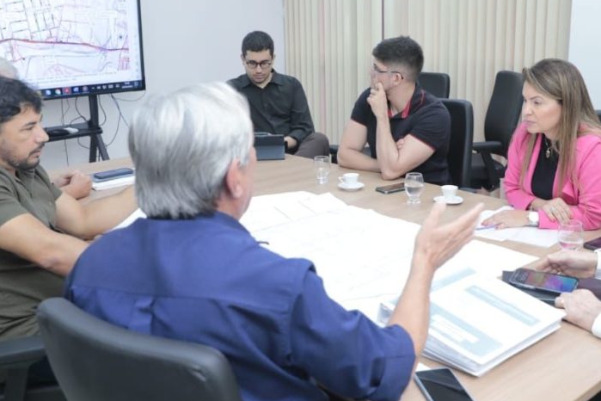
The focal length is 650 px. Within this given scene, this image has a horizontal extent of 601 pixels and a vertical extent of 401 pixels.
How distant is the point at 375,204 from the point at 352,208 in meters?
0.13

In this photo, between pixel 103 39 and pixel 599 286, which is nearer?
pixel 599 286

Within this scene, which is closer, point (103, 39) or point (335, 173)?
point (335, 173)

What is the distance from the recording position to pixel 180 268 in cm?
101

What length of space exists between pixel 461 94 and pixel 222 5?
2.12 metres

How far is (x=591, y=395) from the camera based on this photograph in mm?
1239

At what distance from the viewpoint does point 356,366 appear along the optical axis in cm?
105

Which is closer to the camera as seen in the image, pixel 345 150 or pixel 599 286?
pixel 599 286

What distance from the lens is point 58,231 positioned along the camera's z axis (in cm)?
232

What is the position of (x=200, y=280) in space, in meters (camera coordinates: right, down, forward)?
(-0.15, 0.12, 0.99)

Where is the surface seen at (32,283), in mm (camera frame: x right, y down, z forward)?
(-768, 238, 1904)

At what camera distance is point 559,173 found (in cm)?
231

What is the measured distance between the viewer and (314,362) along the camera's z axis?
3.35 feet

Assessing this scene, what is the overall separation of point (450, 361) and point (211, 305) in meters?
0.58

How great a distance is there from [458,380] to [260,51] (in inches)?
133

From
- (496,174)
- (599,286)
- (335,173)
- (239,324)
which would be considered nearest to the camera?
(239,324)

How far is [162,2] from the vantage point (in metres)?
5.05

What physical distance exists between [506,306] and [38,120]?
148cm

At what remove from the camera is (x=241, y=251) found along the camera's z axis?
1.02 metres

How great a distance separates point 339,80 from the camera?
215 inches

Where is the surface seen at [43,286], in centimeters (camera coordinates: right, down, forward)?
(-74, 25, 192)

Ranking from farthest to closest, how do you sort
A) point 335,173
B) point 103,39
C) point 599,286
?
point 103,39 → point 335,173 → point 599,286

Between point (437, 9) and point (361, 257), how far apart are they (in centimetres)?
330
